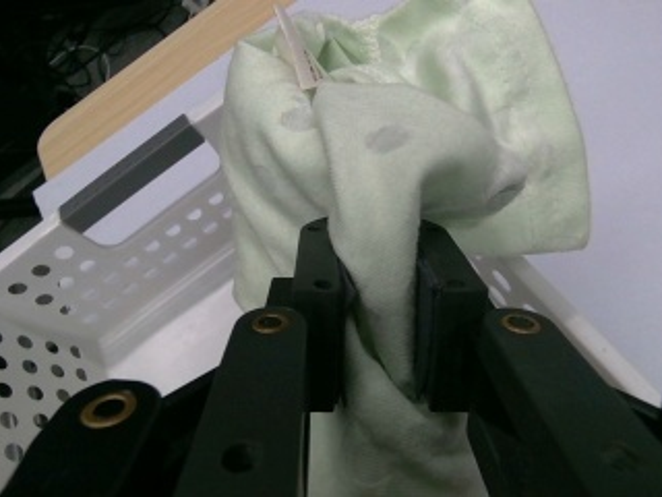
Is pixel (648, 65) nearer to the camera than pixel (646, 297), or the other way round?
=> pixel (646, 297)
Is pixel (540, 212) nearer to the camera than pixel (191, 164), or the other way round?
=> pixel (540, 212)
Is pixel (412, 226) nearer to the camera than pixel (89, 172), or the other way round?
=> pixel (412, 226)
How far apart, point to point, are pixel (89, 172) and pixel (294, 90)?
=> 29.9 cm
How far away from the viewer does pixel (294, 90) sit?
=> 10.8 cm
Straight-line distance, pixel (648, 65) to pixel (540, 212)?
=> 20.1 cm
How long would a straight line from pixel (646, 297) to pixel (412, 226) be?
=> 17.1 cm
